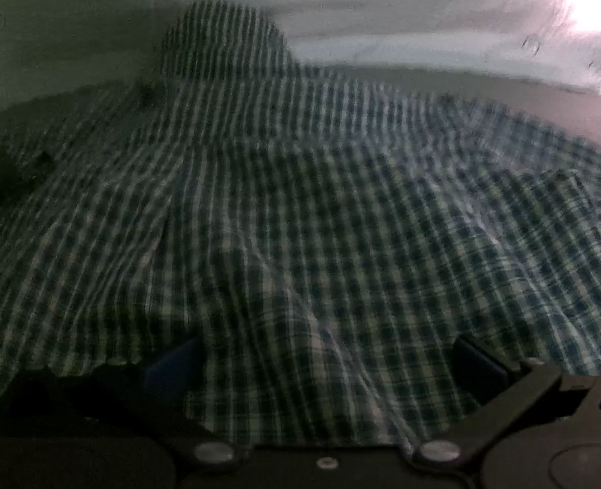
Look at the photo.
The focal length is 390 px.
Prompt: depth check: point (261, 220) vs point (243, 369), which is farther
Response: Point (261, 220)

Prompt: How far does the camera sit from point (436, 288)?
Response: 0.159 meters

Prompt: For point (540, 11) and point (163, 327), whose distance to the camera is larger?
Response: Point (540, 11)

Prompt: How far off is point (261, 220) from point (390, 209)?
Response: 0.066 meters

